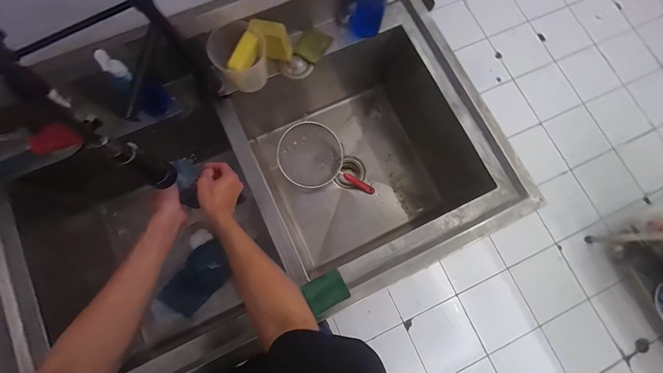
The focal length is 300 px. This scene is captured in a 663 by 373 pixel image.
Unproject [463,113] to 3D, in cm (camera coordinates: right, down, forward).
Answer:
(34.0, -18.8, 76.5)

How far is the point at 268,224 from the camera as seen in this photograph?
0.652 m

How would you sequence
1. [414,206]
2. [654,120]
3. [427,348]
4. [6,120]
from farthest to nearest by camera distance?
[654,120] > [427,348] > [414,206] > [6,120]

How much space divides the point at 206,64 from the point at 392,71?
63.5cm

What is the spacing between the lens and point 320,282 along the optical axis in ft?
2.123

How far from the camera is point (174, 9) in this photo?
58.3 cm

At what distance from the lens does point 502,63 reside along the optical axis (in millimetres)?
1703

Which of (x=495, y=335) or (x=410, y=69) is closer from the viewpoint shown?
(x=410, y=69)

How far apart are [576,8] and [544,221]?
1.355 metres

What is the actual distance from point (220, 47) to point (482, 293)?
1521 millimetres

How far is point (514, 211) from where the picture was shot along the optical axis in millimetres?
688

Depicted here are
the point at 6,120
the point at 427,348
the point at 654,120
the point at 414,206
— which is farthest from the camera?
the point at 654,120

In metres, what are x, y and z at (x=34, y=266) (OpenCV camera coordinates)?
(-0.887, 0.239, 0.887)

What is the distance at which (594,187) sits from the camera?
163.5cm

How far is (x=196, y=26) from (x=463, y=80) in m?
0.630

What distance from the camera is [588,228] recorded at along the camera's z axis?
1515 millimetres

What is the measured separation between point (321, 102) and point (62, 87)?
0.717 m

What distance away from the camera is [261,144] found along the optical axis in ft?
3.371

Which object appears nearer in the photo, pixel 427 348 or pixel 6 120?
pixel 6 120

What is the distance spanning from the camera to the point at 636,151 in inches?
63.78

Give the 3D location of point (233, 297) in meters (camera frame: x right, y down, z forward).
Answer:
(-0.320, 0.362, 0.970)

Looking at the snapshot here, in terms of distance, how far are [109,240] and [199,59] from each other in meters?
0.711

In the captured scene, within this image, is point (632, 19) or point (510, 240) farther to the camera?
point (632, 19)
